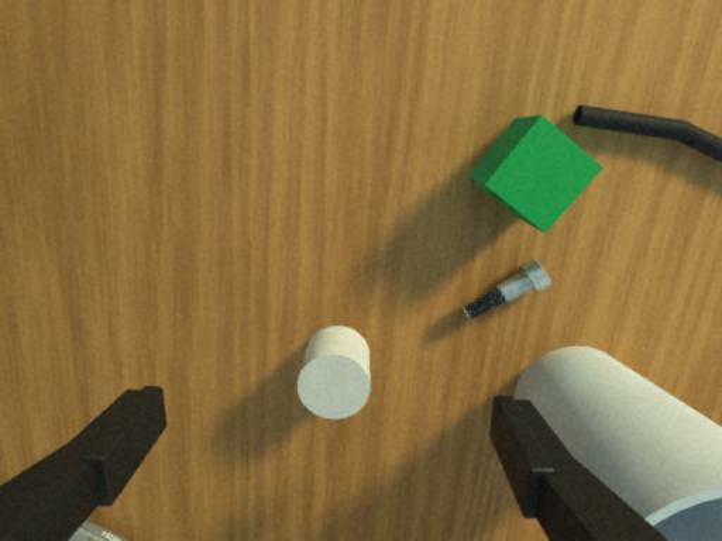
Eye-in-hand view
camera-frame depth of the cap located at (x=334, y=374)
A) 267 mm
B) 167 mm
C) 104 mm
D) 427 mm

B

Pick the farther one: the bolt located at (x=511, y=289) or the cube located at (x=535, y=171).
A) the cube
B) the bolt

B

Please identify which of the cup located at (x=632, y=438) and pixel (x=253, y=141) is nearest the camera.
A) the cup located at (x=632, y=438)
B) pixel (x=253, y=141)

A

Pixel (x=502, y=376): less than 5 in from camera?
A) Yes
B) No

B

